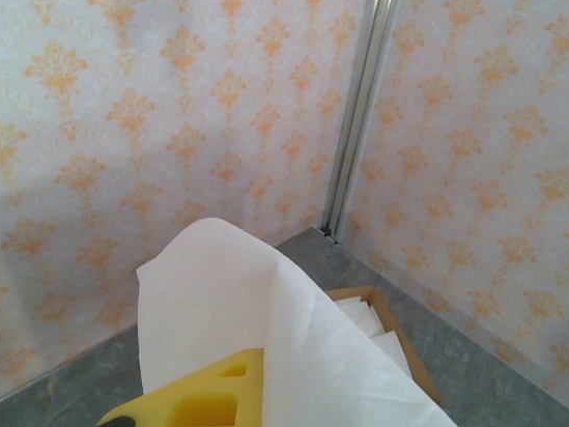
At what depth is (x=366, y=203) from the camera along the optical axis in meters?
0.845

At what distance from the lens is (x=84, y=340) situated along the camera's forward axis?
599 millimetres

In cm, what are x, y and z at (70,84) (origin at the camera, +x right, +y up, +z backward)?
(-22.0, 13.3, -41.0)

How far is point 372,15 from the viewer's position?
25.77 inches

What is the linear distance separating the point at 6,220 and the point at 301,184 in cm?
49.5

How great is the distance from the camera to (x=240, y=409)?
6.4 centimetres

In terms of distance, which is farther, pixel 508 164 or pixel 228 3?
pixel 508 164

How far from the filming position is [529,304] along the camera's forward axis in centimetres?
66.4

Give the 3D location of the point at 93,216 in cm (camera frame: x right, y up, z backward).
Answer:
(-24.3, -0.3, -50.9)

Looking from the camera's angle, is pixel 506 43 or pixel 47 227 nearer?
pixel 47 227

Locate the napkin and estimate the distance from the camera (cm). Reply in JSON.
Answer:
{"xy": [295, 347], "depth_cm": 8.0}

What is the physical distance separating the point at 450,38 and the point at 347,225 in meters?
0.429

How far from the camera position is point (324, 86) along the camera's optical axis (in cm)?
68.4

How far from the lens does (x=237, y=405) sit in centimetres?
6.7

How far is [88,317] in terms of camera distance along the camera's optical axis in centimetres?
58.5

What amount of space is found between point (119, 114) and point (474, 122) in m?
0.504

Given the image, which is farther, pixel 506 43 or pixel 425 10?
pixel 425 10

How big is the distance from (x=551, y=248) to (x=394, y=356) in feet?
0.916
